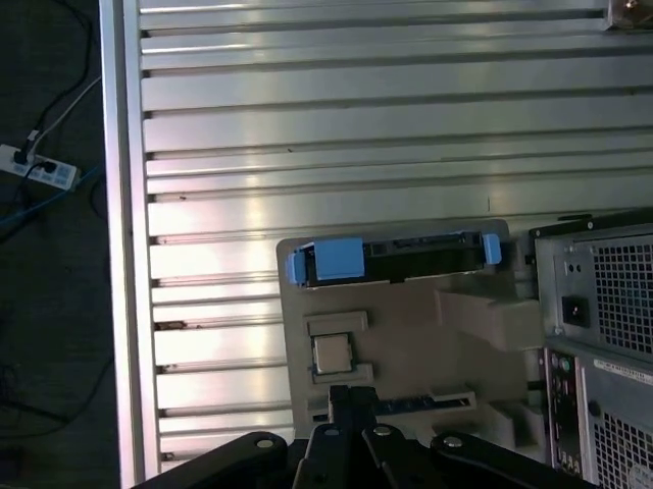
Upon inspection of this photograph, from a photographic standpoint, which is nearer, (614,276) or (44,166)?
(614,276)

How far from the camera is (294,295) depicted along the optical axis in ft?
1.21

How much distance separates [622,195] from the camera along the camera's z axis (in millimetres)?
387

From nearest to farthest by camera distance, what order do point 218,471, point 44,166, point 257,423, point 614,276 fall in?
1. point 218,471
2. point 614,276
3. point 257,423
4. point 44,166

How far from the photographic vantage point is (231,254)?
0.38m

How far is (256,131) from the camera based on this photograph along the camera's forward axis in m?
0.38

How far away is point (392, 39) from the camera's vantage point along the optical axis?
387 mm

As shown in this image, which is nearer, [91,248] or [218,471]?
[218,471]

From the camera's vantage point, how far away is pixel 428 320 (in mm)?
370

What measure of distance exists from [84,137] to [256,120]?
107.6 centimetres

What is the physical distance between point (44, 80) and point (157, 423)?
50.71 inches

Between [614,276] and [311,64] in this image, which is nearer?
[614,276]

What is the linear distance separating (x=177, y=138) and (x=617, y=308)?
39.6cm

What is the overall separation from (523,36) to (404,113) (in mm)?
143

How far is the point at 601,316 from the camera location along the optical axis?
12.40 inches

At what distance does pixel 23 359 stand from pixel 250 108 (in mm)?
1217

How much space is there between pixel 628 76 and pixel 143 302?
51.4 cm

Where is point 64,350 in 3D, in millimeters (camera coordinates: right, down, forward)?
(-764, 295, 1175)

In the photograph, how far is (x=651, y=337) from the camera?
10.46 inches

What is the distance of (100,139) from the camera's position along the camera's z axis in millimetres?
1208

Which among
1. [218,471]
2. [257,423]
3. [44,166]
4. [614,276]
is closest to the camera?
[218,471]

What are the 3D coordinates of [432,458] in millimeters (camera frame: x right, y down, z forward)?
(29, 56, 107)

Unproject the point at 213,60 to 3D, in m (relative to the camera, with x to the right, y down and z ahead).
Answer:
(-0.106, -0.182, 0.383)
